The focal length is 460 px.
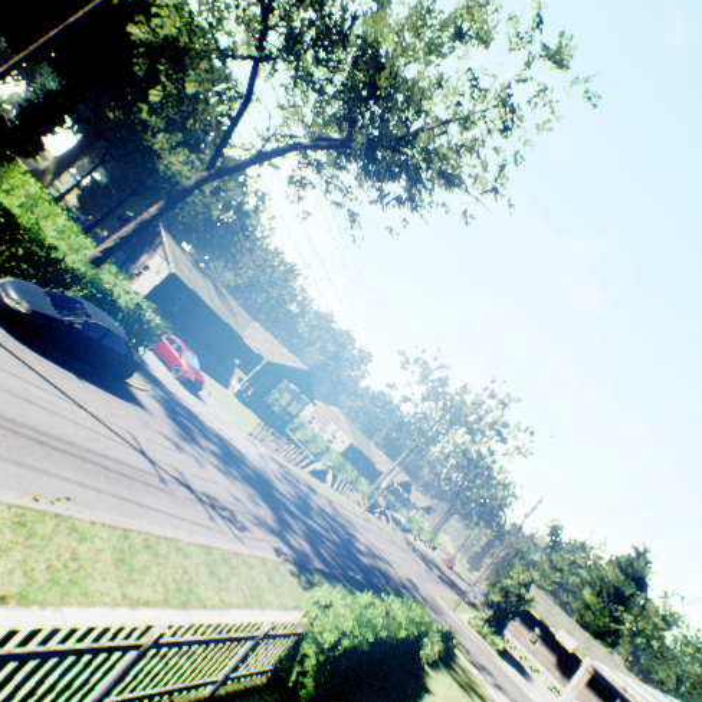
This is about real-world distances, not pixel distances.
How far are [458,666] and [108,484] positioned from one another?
64.2ft

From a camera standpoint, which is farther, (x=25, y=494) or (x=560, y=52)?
(x=560, y=52)

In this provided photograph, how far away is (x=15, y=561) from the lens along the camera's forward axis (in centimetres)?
642

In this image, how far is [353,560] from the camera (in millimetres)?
23524

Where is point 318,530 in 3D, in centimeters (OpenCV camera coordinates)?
(-151, 896, 2313)

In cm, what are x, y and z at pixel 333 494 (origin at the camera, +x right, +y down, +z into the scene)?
(-135, 1211, 3901)

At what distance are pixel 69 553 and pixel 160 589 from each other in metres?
1.75

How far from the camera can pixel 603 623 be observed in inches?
2062

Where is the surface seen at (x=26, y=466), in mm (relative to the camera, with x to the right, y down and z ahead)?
(-5730, 2073, 8711)

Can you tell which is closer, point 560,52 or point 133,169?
point 560,52

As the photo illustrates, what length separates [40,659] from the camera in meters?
4.33

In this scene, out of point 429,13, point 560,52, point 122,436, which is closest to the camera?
point 122,436

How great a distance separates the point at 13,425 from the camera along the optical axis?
9570 mm

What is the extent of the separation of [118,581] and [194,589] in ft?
6.42

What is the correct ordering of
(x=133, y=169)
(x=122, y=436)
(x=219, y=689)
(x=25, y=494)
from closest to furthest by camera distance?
(x=219, y=689) < (x=25, y=494) < (x=122, y=436) < (x=133, y=169)

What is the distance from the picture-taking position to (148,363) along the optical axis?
83.3ft

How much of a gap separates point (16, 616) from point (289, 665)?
4631mm

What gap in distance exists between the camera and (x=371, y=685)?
39.6 ft

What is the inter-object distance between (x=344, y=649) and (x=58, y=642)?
5882 mm

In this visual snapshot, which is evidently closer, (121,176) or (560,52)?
(560,52)

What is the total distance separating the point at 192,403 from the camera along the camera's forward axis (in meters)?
25.1

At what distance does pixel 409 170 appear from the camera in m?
22.1

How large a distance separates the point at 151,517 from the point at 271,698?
15.1ft
